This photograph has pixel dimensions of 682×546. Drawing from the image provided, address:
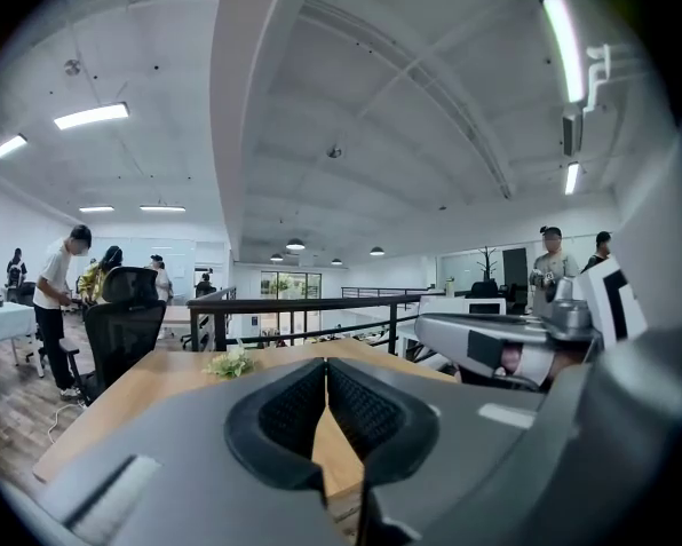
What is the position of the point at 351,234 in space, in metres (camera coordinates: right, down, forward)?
(0.494, -1.753, 7.666)

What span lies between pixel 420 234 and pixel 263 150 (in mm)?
5741

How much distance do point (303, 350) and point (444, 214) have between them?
6.615m

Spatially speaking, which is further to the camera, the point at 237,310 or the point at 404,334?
the point at 404,334

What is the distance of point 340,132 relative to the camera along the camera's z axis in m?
2.521

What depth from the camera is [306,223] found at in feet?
20.862

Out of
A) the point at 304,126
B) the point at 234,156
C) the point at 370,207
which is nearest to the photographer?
the point at 234,156

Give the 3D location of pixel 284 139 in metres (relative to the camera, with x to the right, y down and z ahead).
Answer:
(-0.985, -2.434, 2.578)

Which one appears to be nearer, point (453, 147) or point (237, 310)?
point (237, 310)

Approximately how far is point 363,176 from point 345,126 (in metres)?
1.536

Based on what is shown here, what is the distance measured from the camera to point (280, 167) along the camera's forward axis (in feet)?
11.060

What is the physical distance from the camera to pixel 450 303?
4.031ft

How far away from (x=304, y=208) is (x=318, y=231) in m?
1.880

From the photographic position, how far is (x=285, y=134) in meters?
2.470

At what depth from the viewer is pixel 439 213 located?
5.690 m

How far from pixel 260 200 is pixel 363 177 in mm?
2993

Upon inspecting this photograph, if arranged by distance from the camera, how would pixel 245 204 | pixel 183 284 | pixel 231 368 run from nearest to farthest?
pixel 231 368 < pixel 183 284 < pixel 245 204

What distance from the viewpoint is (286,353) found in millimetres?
850

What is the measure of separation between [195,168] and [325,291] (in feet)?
23.150

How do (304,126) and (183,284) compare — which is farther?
(183,284)

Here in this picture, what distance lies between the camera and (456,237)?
5.424m

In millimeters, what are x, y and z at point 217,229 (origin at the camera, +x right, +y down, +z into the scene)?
(-3735, -1361, 4484)

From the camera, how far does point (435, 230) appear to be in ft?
19.230
